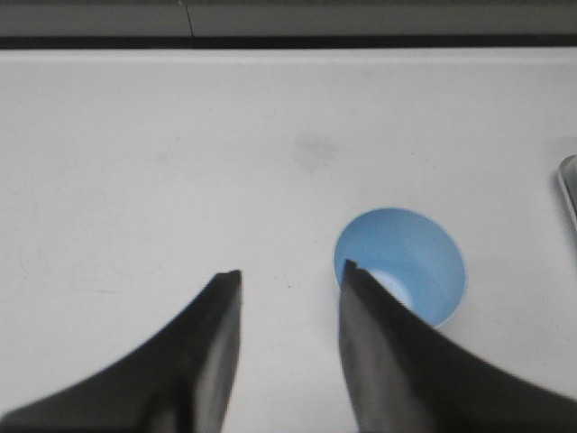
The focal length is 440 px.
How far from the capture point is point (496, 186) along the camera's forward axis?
0.375 metres

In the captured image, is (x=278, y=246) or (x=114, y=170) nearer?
(x=278, y=246)

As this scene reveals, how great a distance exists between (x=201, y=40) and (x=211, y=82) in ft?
0.192

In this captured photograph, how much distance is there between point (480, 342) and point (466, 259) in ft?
0.203

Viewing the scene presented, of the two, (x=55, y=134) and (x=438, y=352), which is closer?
(x=438, y=352)

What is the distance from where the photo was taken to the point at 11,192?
37.0 centimetres

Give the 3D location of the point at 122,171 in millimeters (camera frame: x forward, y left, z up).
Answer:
(381, 143, 21)

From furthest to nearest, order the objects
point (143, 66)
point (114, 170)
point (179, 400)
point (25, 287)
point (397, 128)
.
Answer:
point (143, 66) > point (397, 128) > point (114, 170) > point (25, 287) > point (179, 400)

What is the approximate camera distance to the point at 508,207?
0.365 meters

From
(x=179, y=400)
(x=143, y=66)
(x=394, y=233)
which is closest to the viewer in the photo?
(x=179, y=400)

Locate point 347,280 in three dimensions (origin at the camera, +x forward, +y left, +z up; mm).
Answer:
(115, -15, -22)

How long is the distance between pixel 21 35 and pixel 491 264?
19.38 inches

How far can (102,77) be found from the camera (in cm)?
43.8

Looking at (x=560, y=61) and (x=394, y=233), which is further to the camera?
(x=560, y=61)

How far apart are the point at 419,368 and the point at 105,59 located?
0.463 metres

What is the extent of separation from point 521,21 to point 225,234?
0.357 meters

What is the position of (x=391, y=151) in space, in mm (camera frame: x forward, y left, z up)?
(394, -91, 40)

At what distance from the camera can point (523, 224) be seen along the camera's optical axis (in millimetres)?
357

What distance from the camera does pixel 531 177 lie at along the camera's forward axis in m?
0.380

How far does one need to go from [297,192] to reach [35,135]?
241mm

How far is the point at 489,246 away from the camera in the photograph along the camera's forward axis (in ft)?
1.139

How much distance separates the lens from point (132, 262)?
0.339 meters

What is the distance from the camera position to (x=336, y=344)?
0.309 meters
